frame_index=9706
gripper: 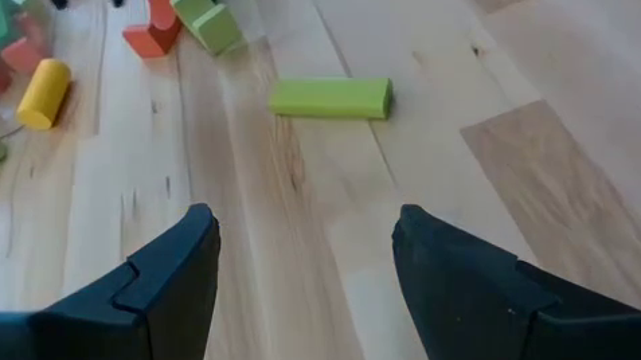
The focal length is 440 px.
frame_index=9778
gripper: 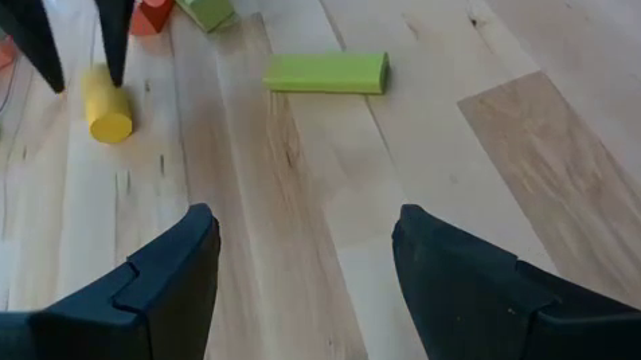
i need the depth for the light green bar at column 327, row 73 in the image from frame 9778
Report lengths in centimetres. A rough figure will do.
26 centimetres.
